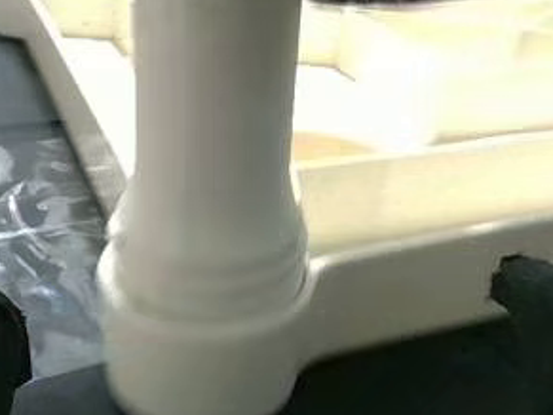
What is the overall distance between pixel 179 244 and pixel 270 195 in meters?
0.023

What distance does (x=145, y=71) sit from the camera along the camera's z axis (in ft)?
0.499

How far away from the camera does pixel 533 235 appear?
0.669ft

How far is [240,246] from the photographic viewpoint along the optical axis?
168 millimetres

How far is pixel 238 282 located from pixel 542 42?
0.276 meters

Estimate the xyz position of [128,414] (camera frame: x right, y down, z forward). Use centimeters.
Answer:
(-3.9, 5.4, 19.7)

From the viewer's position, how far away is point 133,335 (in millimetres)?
180

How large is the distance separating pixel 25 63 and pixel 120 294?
26.1cm

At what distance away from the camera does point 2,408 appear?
0.304 feet

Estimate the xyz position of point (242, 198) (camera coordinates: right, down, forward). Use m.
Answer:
(-0.007, -0.002, 0.163)

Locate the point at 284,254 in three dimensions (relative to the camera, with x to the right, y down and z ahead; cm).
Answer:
(0.1, 1.1, 17.5)

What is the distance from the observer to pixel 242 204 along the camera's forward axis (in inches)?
6.44

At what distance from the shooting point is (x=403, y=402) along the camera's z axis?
20.9 cm

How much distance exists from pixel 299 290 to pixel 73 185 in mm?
144

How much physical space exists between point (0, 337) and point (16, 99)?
29.5 centimetres

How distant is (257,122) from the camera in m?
0.154

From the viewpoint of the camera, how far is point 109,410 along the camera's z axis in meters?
0.198
